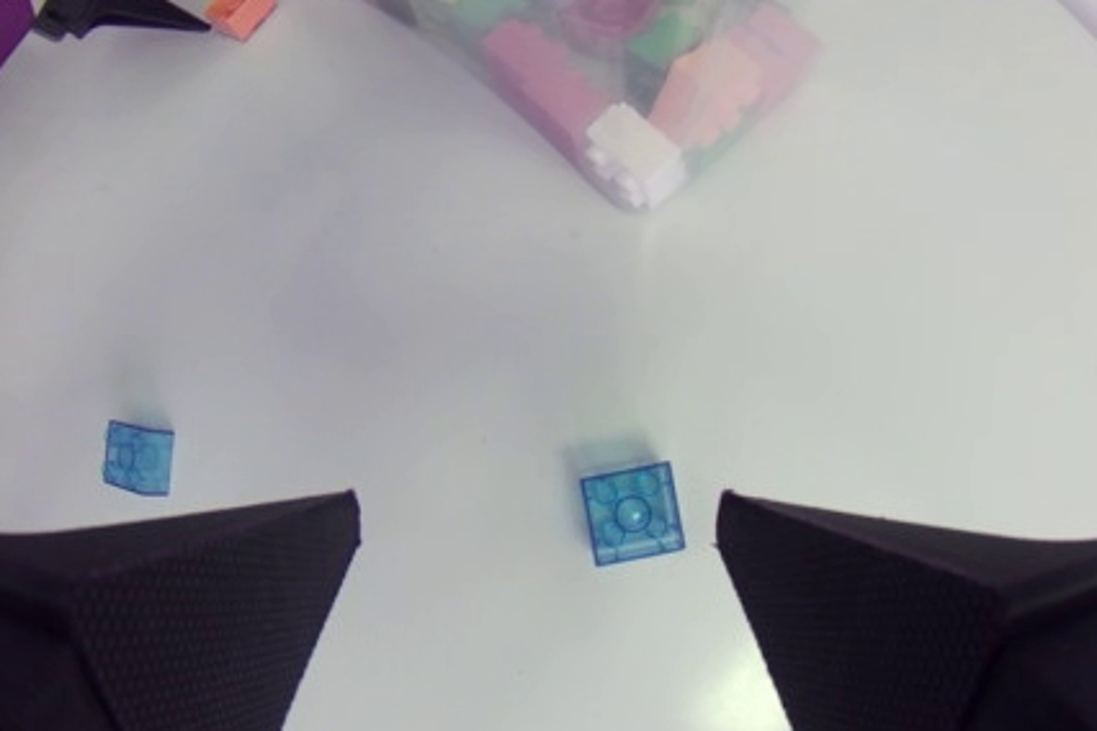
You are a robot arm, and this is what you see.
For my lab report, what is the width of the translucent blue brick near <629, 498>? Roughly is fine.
about 3 cm

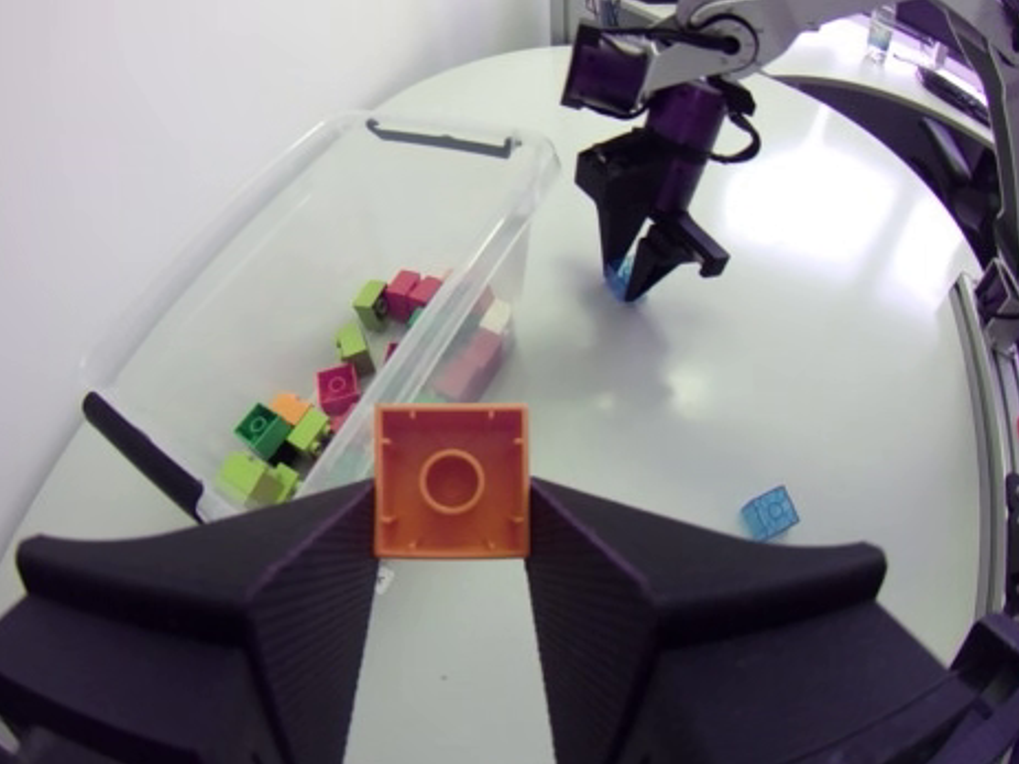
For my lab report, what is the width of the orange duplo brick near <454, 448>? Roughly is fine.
about 3 cm

